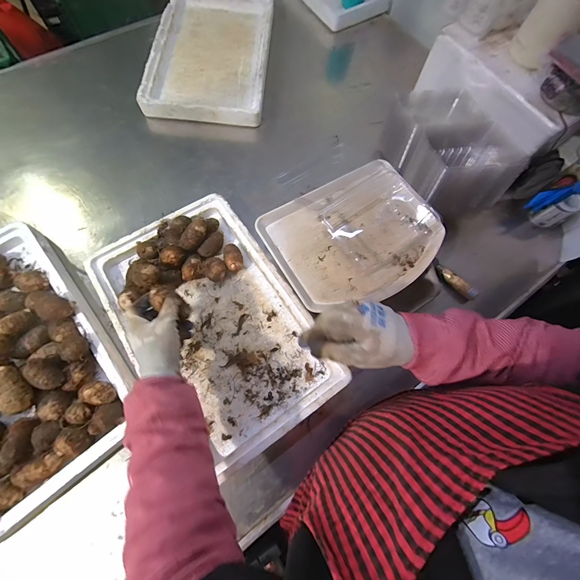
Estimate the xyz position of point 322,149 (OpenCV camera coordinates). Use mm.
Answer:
(86, -372, 751)

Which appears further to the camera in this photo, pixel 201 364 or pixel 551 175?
pixel 551 175

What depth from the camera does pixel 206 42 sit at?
843mm

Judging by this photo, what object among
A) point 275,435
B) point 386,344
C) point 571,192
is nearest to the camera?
point 386,344

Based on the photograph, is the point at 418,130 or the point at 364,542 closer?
the point at 364,542

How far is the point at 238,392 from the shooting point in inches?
20.16

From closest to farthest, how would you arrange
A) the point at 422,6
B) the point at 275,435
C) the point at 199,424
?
1. the point at 199,424
2. the point at 275,435
3. the point at 422,6

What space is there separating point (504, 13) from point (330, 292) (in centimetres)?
75.5

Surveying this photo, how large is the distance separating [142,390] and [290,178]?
562 mm

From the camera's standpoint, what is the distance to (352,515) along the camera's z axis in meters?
0.229

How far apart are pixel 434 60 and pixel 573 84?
0.302 metres

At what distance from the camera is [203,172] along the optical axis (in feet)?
2.225

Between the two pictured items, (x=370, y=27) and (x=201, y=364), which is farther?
(x=370, y=27)

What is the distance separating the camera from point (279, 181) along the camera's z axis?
699mm

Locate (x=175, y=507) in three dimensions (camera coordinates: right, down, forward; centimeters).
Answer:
(-11.6, 21.9, 29.7)

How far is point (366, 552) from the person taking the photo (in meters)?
0.199

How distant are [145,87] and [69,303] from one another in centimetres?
57.6

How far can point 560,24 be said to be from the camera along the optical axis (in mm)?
528

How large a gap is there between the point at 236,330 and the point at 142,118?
2.041ft

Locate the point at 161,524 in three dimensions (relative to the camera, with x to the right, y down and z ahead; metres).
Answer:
(-0.125, 0.227, 0.286)

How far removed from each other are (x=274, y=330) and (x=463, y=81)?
72.0 centimetres

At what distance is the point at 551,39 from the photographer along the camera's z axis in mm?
556

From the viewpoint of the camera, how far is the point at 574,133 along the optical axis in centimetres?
72.2
